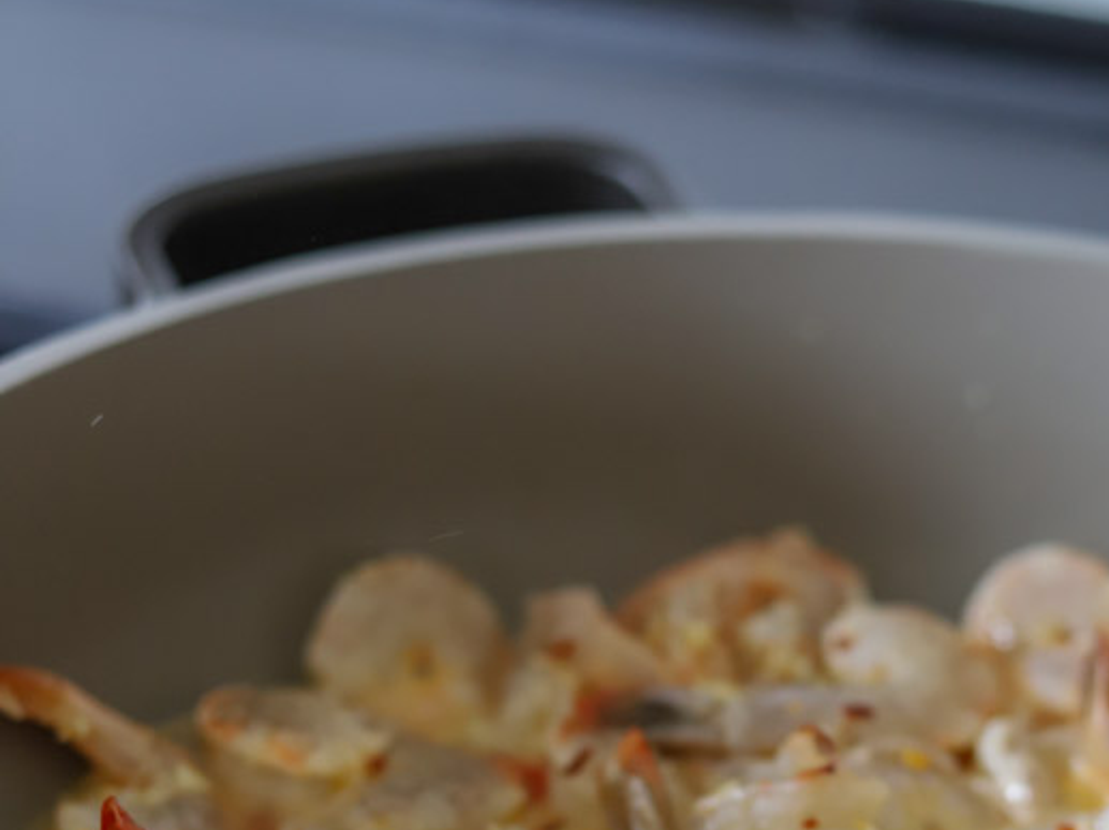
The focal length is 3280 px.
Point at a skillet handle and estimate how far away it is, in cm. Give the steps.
Position in the image: (374, 204)
Edge pixels: (123, 245), (646, 161)
Size in the image = sqrt((646 - 123)^2 + (245 - 161)^2) = 530 px
Real size: about 10.1 cm
Depth = focal length * real size / size in the image = 3280 * 10.1 / 530 = 62.5 cm
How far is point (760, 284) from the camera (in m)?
0.612
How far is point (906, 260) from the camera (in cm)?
61.1
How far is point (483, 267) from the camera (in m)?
0.597
